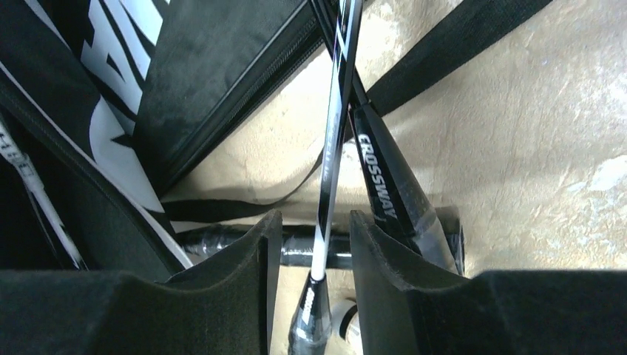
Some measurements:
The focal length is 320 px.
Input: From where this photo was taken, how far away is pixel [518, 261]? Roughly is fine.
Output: about 6 in
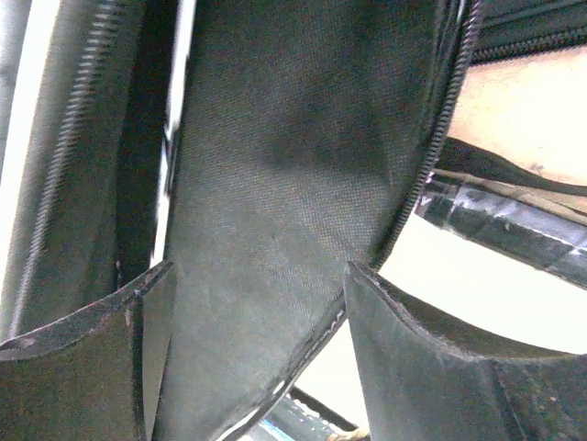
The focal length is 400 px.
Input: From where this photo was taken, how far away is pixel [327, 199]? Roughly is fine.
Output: about 7 in
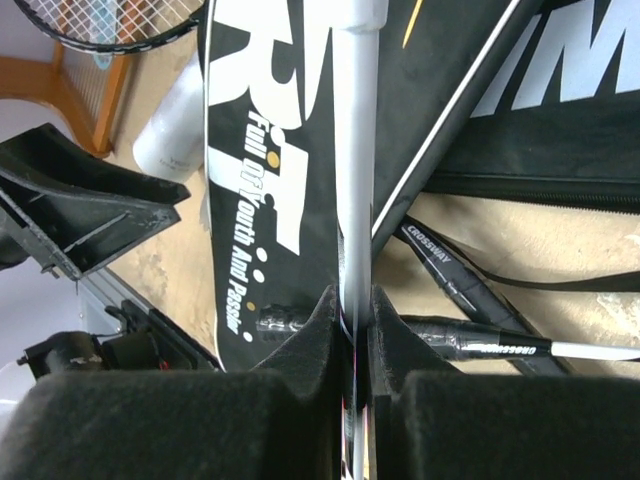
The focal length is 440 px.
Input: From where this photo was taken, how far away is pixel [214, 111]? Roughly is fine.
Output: about 13 in
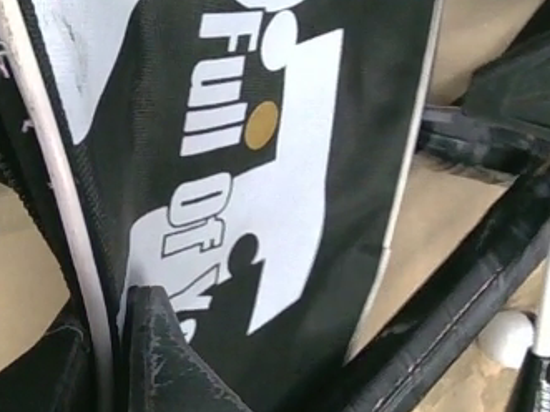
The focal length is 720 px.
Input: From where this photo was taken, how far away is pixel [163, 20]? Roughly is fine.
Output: about 5 in
